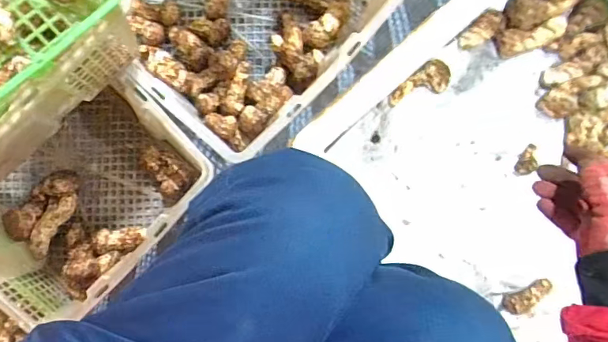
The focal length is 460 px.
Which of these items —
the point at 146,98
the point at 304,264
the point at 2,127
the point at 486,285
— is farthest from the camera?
the point at 486,285

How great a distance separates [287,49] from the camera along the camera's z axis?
748mm

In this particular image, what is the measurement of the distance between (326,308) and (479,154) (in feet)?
1.649

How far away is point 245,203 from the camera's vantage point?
0.331 m

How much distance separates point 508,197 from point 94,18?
0.613 metres

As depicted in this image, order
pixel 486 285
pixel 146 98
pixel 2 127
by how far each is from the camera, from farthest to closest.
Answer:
pixel 486 285 → pixel 146 98 → pixel 2 127

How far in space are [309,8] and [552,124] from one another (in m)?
0.417

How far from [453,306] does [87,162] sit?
648 millimetres

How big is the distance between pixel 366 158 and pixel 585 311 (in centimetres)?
36.7

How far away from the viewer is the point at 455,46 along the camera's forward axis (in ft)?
2.432

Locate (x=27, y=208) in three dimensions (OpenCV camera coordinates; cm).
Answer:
(-46.7, 6.1, 71.1)

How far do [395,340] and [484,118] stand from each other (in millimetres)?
516

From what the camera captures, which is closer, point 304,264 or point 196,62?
point 304,264

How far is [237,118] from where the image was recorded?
739 millimetres

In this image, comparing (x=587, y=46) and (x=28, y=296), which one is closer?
(x=28, y=296)

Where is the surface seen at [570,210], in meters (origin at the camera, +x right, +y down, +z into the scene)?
(0.259, 0.041, 0.490)

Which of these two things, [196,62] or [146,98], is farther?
[196,62]

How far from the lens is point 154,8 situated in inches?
29.72

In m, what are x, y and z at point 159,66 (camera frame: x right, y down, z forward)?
(-0.238, -0.170, 0.735)

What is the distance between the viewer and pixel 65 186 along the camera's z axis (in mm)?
692

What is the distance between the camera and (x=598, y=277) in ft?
1.420

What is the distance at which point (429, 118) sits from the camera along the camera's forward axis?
742 millimetres

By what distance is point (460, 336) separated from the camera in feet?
1.074
